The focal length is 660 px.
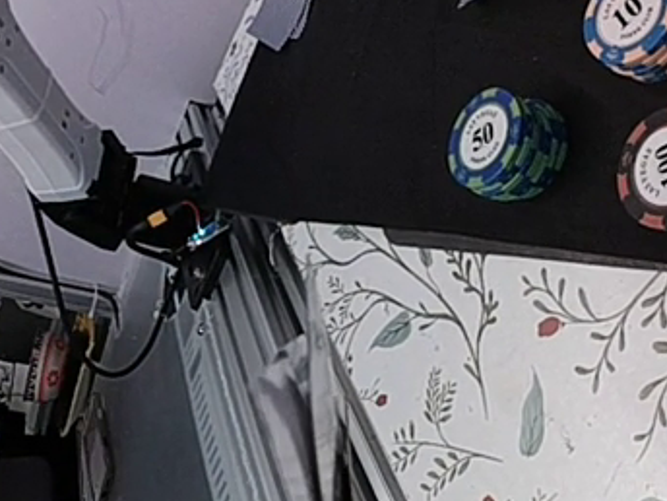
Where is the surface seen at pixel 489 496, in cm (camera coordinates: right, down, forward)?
(5.9, 9.1, 23.1)

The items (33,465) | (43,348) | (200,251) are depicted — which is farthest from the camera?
(33,465)

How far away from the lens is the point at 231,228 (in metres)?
0.54

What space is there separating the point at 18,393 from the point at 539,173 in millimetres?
1394

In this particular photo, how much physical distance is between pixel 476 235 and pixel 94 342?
758 millimetres

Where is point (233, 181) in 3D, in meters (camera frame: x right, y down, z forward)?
(-0.078, -0.054, 0.516)

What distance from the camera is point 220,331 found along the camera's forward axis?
50.9 cm

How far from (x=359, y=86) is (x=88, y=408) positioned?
2.359 ft

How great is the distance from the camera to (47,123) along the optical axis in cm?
43.7

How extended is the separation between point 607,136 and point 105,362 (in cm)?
78.7

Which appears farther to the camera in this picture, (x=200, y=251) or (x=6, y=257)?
(x=6, y=257)

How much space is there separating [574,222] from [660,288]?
0.148 ft

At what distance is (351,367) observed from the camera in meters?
0.34

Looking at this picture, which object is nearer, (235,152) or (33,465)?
(235,152)

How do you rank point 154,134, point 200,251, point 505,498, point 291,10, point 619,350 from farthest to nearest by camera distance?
1. point 154,134
2. point 200,251
3. point 291,10
4. point 505,498
5. point 619,350

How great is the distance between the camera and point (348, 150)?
0.39m

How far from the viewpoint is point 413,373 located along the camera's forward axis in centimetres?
28.9

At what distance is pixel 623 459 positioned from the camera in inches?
7.34

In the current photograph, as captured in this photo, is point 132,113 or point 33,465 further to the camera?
point 33,465

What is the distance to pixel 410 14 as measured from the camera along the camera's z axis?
362mm

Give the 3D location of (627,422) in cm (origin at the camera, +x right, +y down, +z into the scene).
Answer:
(9.3, 5.3, 18.9)

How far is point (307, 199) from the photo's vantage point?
41.5cm

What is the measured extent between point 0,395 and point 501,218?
1.38 meters
